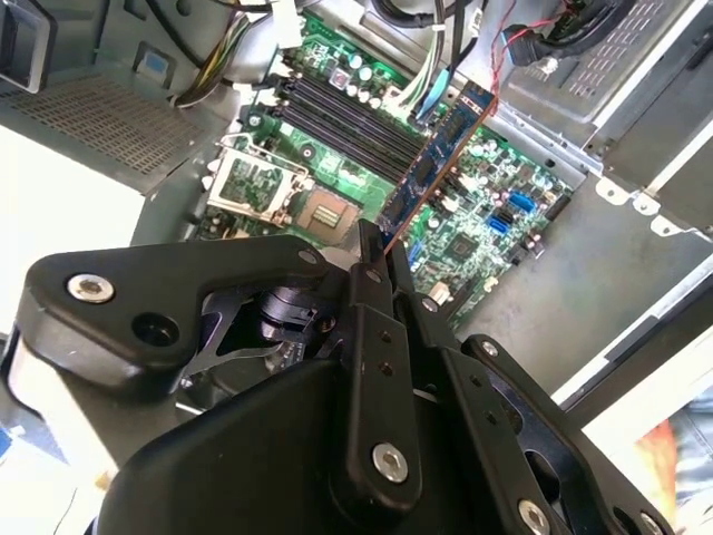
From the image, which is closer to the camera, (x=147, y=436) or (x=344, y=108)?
(x=147, y=436)

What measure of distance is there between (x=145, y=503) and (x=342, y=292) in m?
0.074

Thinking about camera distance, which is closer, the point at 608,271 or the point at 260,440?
the point at 260,440

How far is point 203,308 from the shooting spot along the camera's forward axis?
86 millimetres

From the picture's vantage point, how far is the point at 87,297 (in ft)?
0.226

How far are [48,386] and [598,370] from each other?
0.247 meters

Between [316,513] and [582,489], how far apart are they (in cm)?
5.7

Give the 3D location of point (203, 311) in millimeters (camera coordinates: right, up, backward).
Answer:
(-30, -9, -88)

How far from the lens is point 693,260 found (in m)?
0.233

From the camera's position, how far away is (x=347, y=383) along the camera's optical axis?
0.257 feet

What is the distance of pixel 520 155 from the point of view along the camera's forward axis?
32.9 cm

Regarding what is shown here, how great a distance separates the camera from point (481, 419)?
0.264ft

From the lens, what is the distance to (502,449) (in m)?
0.075

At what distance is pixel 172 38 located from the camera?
0.976ft

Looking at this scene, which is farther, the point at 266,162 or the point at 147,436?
the point at 266,162

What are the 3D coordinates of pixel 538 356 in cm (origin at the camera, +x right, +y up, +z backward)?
(12.8, -6.2, -30.6)

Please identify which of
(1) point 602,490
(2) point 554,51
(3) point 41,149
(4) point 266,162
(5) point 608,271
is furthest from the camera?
(4) point 266,162

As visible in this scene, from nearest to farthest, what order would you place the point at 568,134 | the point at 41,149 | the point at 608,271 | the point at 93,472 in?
the point at 93,472
the point at 41,149
the point at 568,134
the point at 608,271

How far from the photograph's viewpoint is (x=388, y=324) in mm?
97

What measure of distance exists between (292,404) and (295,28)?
252mm

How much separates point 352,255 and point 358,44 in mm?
215

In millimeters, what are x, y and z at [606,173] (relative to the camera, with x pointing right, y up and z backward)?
(110, 41, -191)

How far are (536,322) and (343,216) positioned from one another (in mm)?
166
